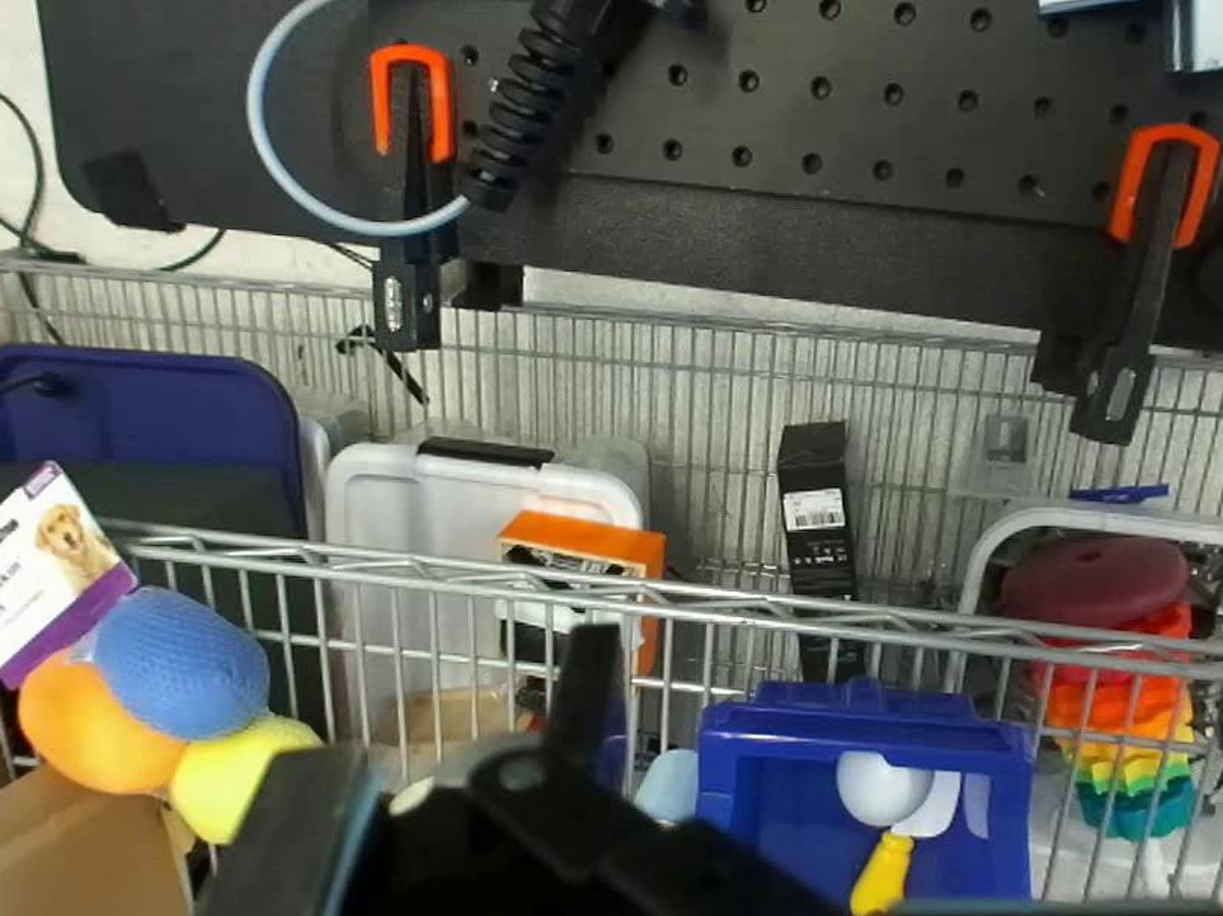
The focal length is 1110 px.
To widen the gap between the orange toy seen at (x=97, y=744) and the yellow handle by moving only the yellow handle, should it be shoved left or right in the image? right
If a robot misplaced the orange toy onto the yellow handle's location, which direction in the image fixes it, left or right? left
